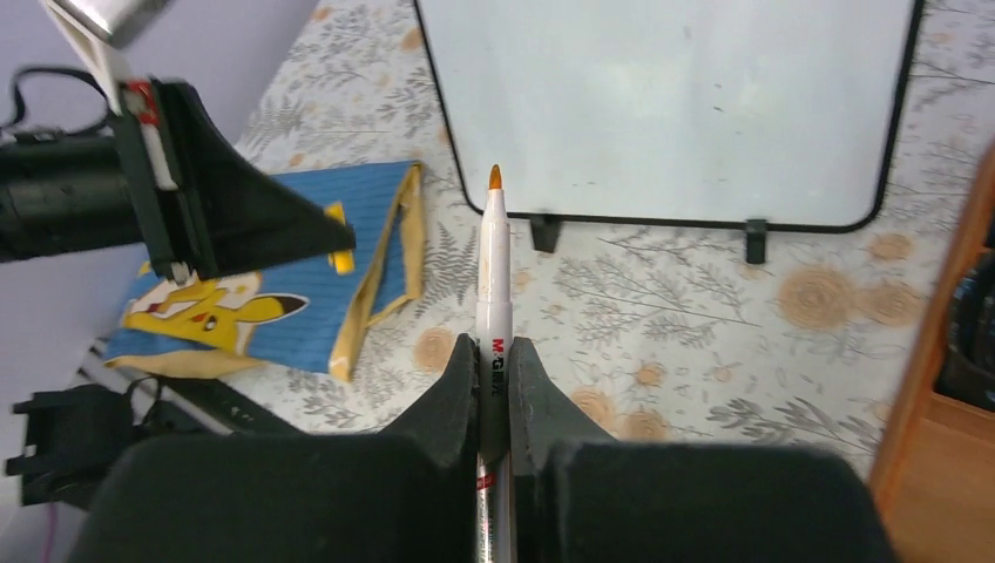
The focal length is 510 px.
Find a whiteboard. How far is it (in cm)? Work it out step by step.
Location: (654, 110)
Edge pixels: (446, 114), (897, 114)
Size in the image = 897 - 446 = 451 px
True size: about 29.2 cm
Depth = focal length * true size / size in the image = 510 * 29.2 / 451 = 33.0 cm
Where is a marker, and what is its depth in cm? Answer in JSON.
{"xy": [492, 381], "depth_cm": 10.6}
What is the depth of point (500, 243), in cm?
13.2
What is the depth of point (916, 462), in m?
0.275
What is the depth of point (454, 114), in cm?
40.1
